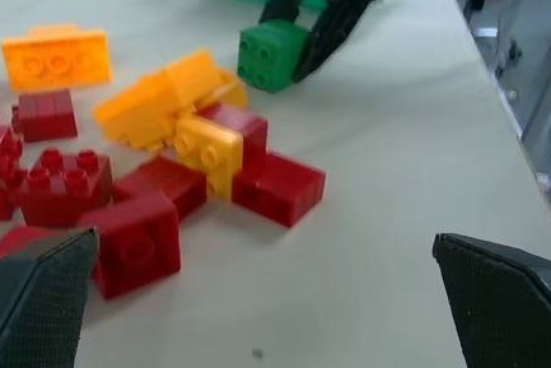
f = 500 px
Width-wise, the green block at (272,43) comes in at 1.5 inches.
